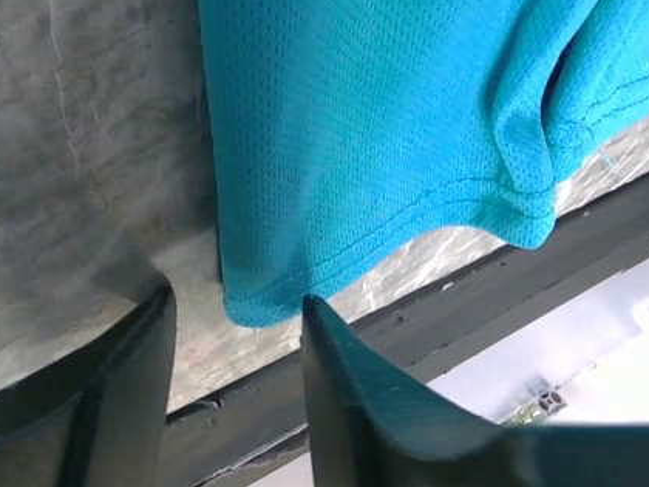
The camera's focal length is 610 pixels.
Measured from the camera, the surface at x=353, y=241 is 16 cm away.
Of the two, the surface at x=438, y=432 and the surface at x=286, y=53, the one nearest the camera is the surface at x=438, y=432.
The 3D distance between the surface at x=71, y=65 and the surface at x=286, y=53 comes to 3 cm.
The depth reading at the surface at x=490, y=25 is 12 cm.
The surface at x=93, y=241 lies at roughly 12 cm from the camera.
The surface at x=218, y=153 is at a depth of 11 cm.
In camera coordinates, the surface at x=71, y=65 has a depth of 9 cm.
